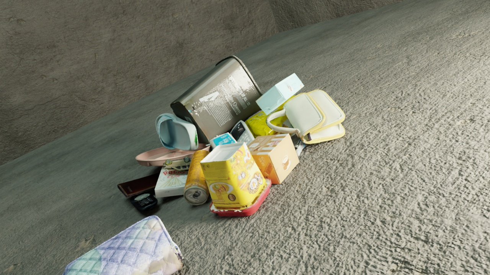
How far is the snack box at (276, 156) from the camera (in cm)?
79.7
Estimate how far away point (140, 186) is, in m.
0.967
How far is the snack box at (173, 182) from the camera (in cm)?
94.0
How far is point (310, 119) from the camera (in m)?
0.858
